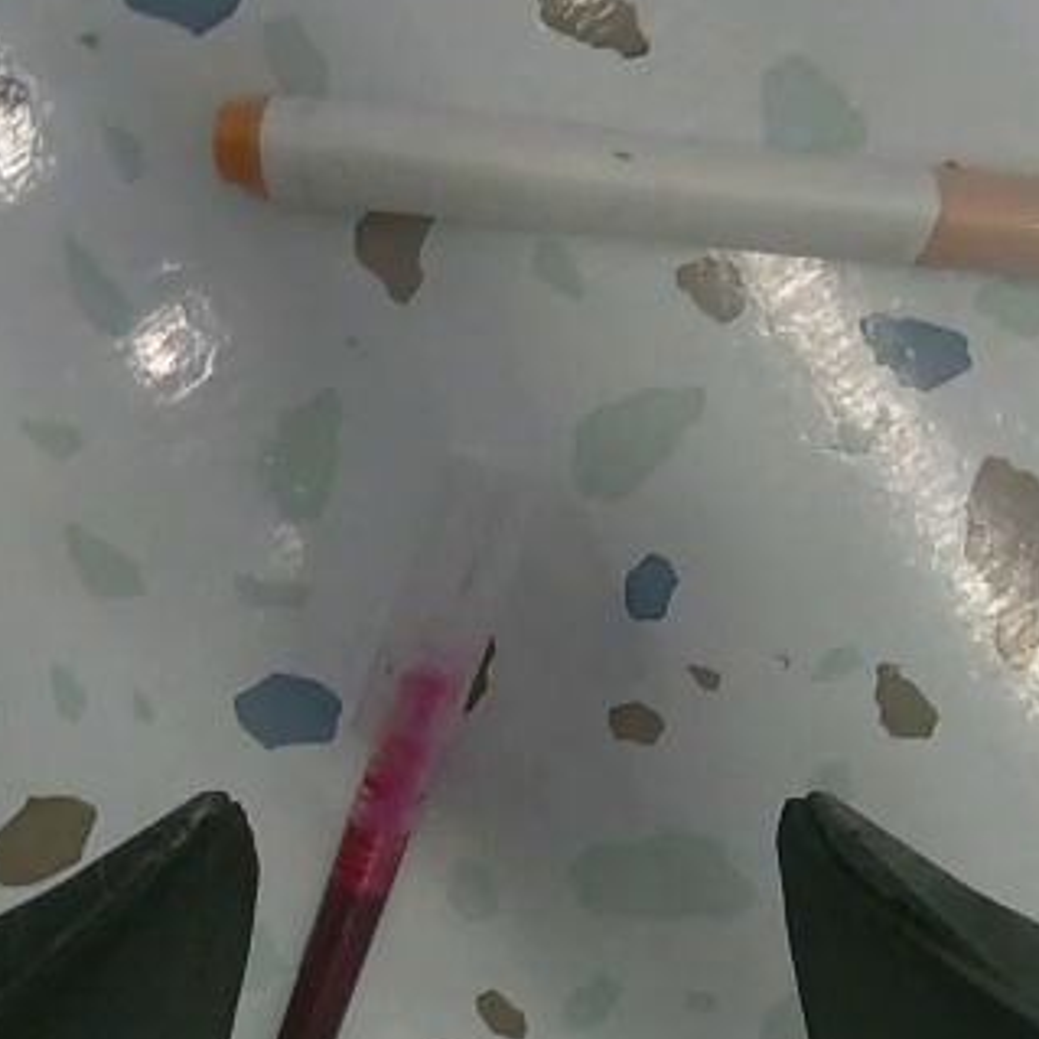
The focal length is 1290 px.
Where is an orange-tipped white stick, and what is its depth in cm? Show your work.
Location: (695, 187)
Edge pixels: (686, 245), (696, 145)
Apparent size = √((696 − 686)² + (245 − 145)²) = 100 px
Real size ≈ 1.3 cm
Depth = focal length × real size ÷ apparent size = 1290 × 1.3 ÷ 100 = 16.8 cm
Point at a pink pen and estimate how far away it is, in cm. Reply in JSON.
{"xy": [343, 991], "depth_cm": 20.5}
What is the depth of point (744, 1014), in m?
0.206
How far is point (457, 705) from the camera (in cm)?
19.2
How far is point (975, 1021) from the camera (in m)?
0.087
